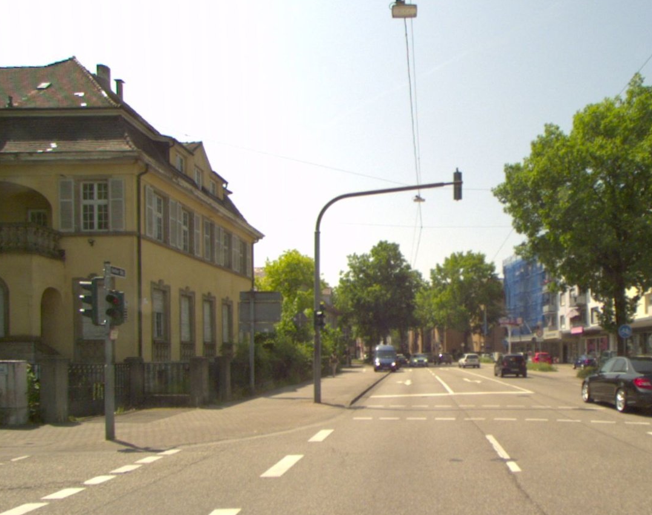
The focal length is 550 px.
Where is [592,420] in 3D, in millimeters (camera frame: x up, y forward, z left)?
(-4150, 12842, -6925)

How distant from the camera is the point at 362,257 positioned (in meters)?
71.6

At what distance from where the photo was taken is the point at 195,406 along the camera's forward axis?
1652 centimetres

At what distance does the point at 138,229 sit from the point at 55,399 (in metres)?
9.44

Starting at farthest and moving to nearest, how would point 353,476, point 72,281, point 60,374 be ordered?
1. point 72,281
2. point 60,374
3. point 353,476

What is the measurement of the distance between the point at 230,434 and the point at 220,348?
17177 millimetres

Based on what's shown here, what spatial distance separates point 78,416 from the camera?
47.2 feet

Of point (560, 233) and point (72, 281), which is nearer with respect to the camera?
point (72, 281)

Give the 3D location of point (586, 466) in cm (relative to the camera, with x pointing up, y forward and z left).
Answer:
(-322, 768, -410)

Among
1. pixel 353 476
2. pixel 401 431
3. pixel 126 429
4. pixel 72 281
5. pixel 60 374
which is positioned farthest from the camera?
pixel 72 281

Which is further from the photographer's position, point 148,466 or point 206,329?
point 206,329

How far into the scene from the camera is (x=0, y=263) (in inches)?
826

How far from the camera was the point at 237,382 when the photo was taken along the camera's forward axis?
20.5 meters

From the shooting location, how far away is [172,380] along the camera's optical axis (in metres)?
23.5

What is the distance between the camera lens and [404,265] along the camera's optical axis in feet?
236

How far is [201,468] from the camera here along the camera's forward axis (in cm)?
849

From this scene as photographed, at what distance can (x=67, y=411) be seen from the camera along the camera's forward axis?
13.9 m

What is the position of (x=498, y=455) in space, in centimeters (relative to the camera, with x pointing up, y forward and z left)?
(-345, 890, -305)

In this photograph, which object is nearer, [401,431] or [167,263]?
[401,431]

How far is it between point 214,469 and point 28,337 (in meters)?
14.6

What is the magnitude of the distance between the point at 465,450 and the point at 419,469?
189 centimetres

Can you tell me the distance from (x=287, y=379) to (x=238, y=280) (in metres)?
7.58

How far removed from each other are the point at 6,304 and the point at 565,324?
2306 inches
